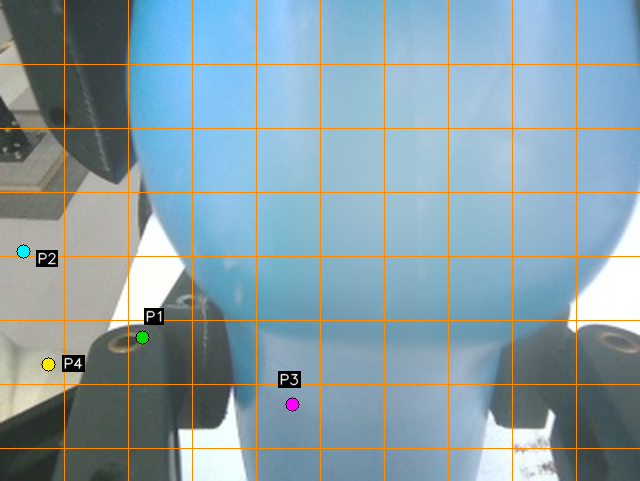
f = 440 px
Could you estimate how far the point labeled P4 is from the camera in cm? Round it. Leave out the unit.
37

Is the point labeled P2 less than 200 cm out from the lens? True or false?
True

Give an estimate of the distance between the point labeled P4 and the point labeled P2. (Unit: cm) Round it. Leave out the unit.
101

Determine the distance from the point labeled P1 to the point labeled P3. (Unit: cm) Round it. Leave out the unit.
3

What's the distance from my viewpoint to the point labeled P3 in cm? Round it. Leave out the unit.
7

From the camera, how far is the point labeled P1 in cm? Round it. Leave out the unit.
7

